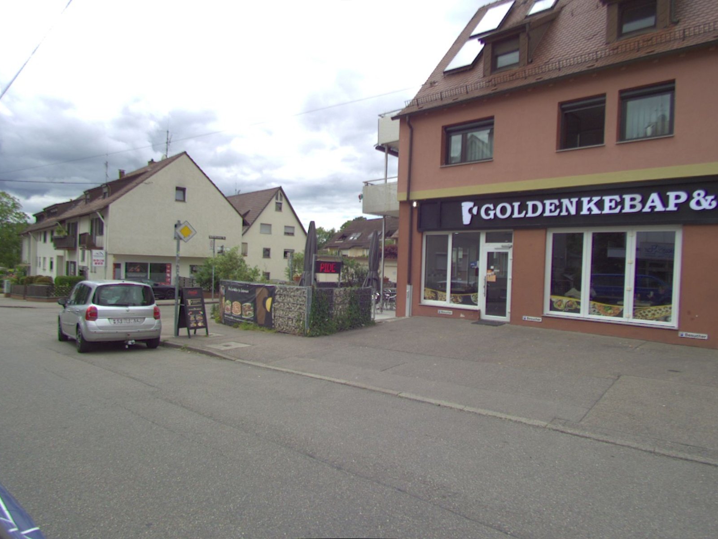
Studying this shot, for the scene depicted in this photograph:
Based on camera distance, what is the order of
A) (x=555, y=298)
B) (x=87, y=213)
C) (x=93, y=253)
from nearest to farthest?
1. (x=555, y=298)
2. (x=93, y=253)
3. (x=87, y=213)

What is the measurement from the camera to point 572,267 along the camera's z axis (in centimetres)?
1585

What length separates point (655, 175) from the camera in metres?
10.5

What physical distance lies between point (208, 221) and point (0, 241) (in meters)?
48.5

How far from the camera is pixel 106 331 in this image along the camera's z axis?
30.7ft

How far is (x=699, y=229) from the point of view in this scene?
10.1 meters

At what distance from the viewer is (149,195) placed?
3176cm

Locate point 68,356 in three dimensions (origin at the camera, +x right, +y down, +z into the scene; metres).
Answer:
(-6.08, 1.77, 9.24)

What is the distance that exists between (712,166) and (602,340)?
432 centimetres

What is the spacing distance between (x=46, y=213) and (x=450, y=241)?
5210cm

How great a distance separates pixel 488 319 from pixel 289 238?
42.0 m

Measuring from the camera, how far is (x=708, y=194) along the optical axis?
1001 cm

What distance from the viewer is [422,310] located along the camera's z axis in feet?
48.4

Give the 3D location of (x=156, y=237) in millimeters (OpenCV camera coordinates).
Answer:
(-14724, -2232, 32179)

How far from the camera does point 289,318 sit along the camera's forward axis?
1188cm

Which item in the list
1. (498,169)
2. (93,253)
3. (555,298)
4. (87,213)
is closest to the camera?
(555,298)

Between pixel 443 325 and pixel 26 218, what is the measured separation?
2762 inches

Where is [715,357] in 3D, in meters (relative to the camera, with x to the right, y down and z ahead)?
(7.03, 1.68, 9.02)

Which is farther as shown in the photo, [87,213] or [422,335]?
[87,213]

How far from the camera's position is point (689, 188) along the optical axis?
10205mm

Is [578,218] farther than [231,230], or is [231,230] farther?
[231,230]

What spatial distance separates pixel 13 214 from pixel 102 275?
137 ft

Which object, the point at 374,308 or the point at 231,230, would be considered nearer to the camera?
the point at 374,308
